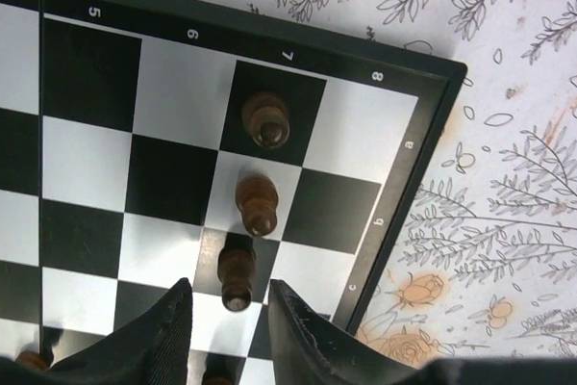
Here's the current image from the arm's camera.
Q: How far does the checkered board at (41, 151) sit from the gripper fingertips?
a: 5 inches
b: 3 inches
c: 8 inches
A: b
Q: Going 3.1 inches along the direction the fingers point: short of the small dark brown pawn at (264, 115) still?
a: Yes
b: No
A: b
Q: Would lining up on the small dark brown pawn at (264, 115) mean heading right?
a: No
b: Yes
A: b
